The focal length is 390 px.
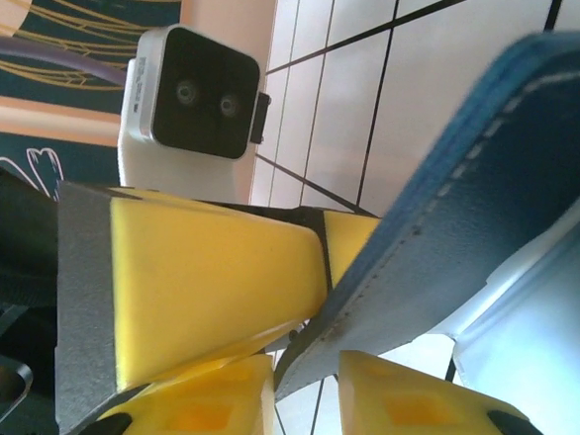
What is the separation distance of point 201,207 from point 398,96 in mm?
148

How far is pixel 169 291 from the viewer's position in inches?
2.69

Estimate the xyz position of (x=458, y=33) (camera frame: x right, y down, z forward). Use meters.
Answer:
(0.067, -0.074, 0.155)

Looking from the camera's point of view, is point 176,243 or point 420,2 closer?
point 176,243

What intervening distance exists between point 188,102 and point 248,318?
10.0 centimetres

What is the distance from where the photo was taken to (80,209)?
0.276ft

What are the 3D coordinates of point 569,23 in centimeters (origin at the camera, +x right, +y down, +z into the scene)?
(8.0, -5.5, 11.0)

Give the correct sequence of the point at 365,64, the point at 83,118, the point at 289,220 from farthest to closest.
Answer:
1. the point at 83,118
2. the point at 365,64
3. the point at 289,220

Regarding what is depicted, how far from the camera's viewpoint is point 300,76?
1.162 ft

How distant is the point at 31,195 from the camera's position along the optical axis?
0.576 ft

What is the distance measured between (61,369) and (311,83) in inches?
11.17

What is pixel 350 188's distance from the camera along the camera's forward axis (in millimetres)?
236

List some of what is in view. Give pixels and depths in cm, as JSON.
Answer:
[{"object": "pale glossy sheet", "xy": [536, 323], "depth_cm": 11.0}]

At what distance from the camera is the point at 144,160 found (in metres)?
0.147

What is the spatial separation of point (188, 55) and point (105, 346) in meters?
0.104

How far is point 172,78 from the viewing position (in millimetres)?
137

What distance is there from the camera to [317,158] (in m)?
0.295

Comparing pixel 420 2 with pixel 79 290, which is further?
pixel 420 2
